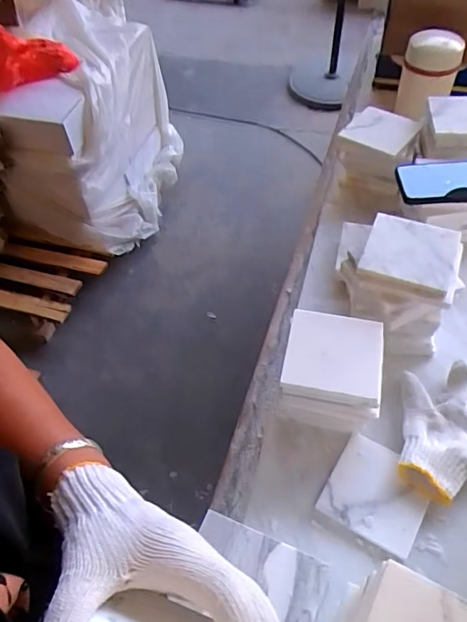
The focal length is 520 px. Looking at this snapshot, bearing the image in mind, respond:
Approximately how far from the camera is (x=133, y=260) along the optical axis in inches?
76.86

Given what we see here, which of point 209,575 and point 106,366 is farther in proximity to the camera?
point 106,366

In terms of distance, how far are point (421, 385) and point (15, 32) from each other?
160.9 cm

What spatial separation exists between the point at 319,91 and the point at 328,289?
2198mm

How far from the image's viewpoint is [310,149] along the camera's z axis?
8.135 feet

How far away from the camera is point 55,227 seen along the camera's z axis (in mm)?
1833

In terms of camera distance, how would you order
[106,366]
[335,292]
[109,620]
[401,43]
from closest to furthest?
[109,620]
[335,292]
[401,43]
[106,366]

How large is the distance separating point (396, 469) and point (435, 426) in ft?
0.24

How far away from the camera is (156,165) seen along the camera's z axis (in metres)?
2.08

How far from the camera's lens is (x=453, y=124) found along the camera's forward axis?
2.654 ft

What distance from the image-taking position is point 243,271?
2.03m

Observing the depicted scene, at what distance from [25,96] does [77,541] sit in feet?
5.51

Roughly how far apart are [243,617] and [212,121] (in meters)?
2.58

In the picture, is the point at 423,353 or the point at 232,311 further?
the point at 232,311

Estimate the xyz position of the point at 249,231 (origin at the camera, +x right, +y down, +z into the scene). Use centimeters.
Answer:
(6.3, -32.1, 210.4)

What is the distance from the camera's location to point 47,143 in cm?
159.3

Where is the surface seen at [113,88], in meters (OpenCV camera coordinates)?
(-0.397, -0.734, 1.721)

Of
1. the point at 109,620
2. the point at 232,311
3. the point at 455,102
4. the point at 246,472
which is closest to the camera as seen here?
the point at 109,620

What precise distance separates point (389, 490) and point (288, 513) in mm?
112

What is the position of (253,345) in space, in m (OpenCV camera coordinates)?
(0.069, 0.119, 1.807)

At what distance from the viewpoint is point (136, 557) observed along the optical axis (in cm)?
28.9

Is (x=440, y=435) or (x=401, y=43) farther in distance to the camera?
(x=401, y=43)

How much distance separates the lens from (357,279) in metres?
0.61
